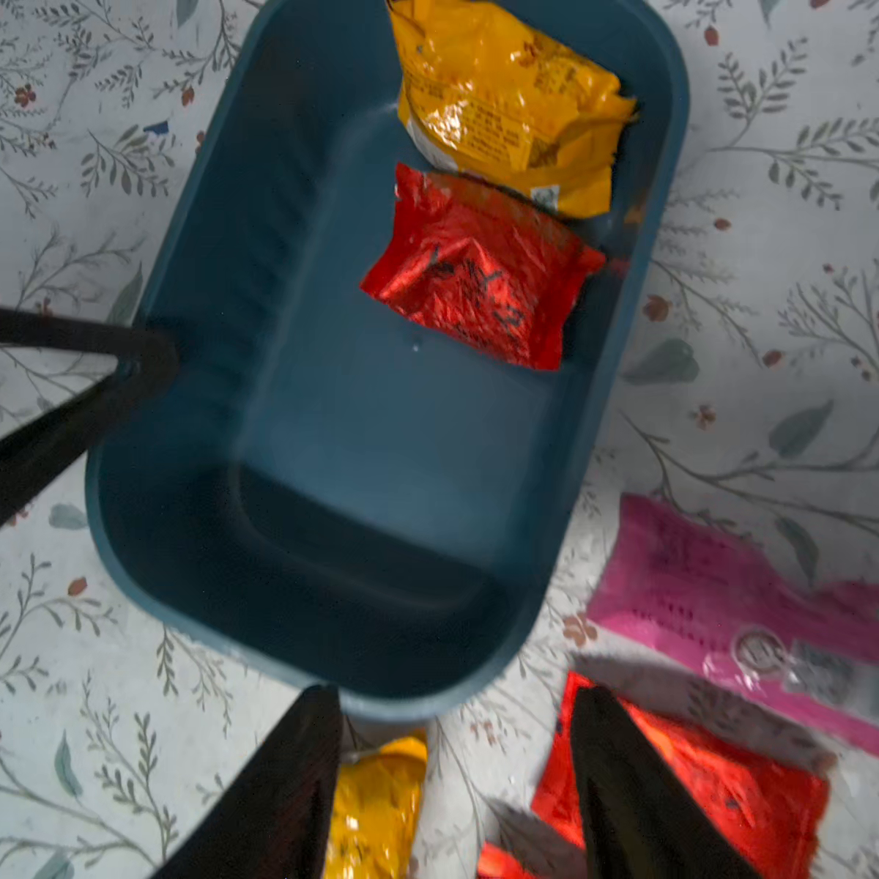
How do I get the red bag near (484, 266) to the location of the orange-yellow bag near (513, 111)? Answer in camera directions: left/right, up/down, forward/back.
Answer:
Right: 1.2 centimeters, up: 5.6 centimeters, forward: 0.3 centimeters.
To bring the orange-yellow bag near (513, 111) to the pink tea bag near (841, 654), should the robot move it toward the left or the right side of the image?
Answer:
Right.
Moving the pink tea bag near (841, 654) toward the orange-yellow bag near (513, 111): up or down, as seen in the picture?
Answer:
Up.
